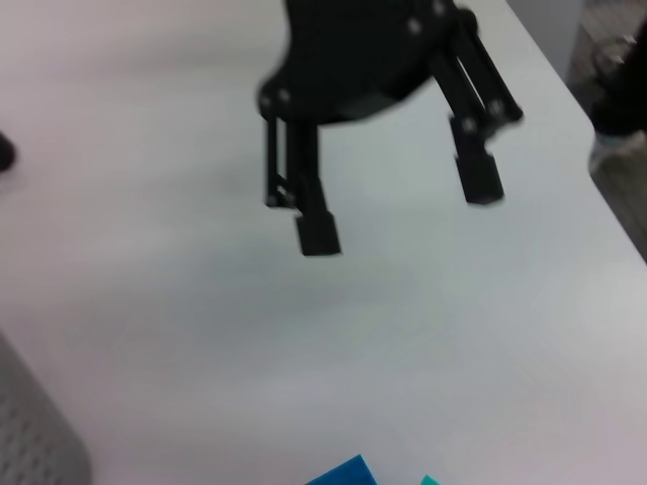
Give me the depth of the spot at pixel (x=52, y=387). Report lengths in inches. The depth is 13.3 in.
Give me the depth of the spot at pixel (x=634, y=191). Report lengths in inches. The depth is 52.1 in.
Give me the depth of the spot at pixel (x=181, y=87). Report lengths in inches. The depth is 20.7 in.
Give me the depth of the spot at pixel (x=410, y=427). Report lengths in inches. The depth is 11.7 in.
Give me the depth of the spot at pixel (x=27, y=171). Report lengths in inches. The depth is 18.5 in.
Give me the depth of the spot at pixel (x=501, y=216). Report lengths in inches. The depth is 15.2 in.
